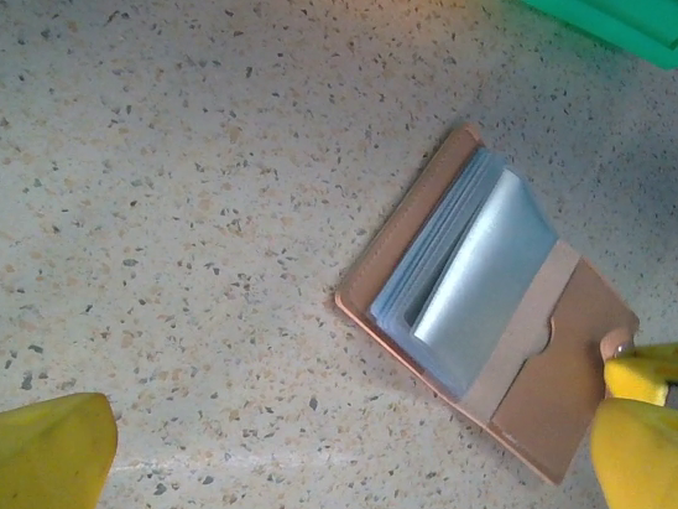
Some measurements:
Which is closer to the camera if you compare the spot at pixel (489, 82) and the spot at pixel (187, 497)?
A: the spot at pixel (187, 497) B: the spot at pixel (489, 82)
A
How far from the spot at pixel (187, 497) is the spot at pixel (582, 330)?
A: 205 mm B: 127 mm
A
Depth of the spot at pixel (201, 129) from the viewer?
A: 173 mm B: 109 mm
A
